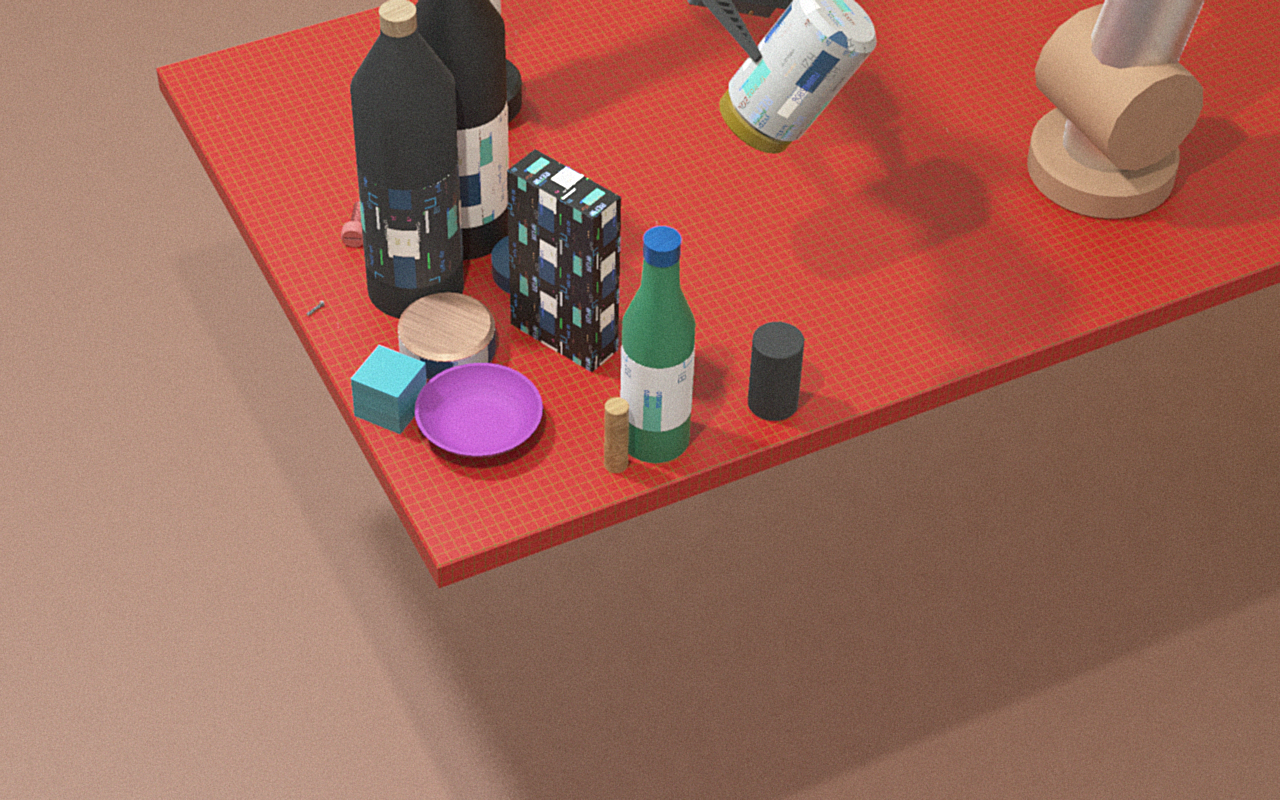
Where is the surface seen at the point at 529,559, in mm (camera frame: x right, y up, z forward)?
(-140, -202, 2965)

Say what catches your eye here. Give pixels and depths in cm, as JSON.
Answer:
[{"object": "bottle", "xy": [407, 166], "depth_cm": 197.4}, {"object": "cylinder", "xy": [775, 370], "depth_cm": 198.3}]

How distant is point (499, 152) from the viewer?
209.4 cm

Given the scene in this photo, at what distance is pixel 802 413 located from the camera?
203.7cm

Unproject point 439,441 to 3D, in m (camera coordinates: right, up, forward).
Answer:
(-0.170, -0.035, 1.988)

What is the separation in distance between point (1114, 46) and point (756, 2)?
1.329 feet

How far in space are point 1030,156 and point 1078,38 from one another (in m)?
0.133

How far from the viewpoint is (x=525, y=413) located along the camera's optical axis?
2016 millimetres

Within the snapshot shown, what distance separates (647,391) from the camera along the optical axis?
6.334 ft

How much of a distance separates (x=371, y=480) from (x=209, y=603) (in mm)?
277

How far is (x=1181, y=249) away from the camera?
219.3 cm

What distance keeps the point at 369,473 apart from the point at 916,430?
0.728 m

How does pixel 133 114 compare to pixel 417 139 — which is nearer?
pixel 417 139

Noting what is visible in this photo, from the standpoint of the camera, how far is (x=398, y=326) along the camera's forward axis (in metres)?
2.055

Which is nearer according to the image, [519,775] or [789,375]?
[789,375]

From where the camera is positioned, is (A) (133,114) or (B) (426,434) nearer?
(B) (426,434)

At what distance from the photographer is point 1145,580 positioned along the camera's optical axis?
296.3 centimetres

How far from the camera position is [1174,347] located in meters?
3.252
